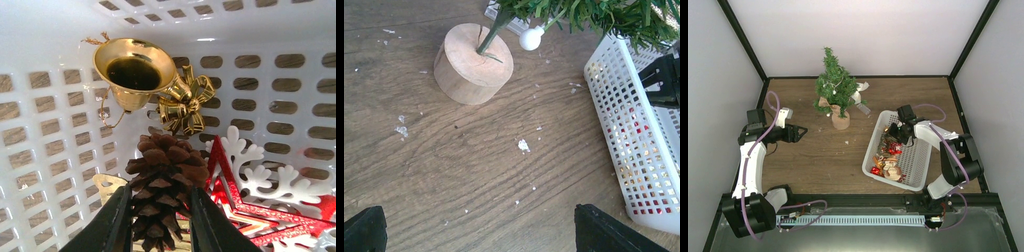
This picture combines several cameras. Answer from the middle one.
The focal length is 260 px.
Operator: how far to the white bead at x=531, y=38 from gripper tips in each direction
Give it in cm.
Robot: 3.7 centimeters right, 5.3 centimeters up and 12.0 centimeters forward
